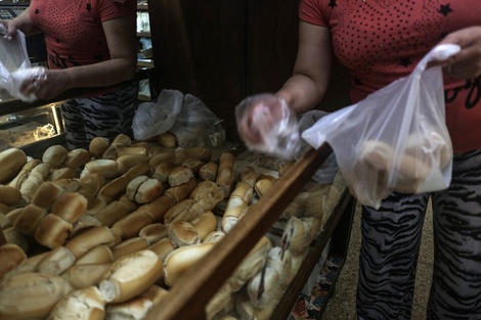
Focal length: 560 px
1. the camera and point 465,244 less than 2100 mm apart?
Yep.
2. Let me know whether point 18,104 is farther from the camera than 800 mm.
Yep.
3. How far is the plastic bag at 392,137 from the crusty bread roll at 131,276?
551 mm.
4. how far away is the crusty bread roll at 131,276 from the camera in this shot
1001 mm.
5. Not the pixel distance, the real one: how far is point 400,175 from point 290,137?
224 mm.
